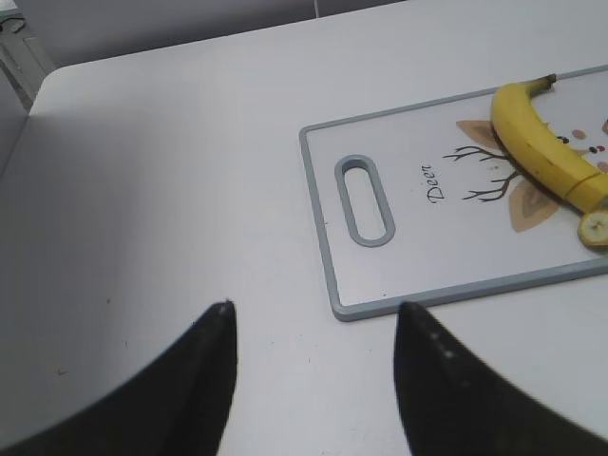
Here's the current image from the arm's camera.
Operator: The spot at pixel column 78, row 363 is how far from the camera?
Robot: 35.5 cm
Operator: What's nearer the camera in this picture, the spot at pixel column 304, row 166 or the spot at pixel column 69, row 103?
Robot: the spot at pixel column 304, row 166
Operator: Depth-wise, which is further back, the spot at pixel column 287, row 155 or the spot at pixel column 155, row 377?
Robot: the spot at pixel column 287, row 155
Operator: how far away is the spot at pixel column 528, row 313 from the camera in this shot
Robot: 34.3 cm
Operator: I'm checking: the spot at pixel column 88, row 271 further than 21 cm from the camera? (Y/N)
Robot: Y
